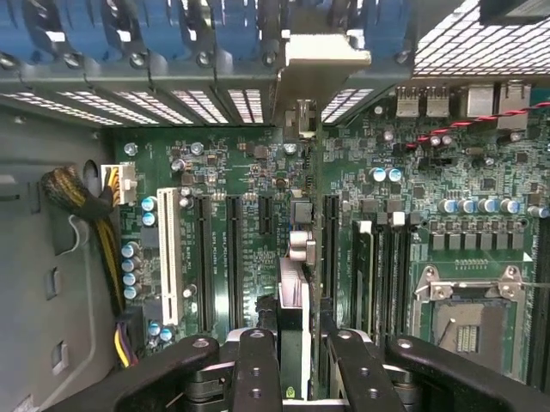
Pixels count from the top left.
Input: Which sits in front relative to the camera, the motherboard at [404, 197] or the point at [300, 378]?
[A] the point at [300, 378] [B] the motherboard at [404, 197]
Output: A
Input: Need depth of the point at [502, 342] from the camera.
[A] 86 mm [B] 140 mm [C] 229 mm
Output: C
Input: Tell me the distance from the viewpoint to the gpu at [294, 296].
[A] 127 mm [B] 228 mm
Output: A
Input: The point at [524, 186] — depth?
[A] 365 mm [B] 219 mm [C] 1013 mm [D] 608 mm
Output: B
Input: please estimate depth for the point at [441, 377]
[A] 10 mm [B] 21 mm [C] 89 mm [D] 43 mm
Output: C
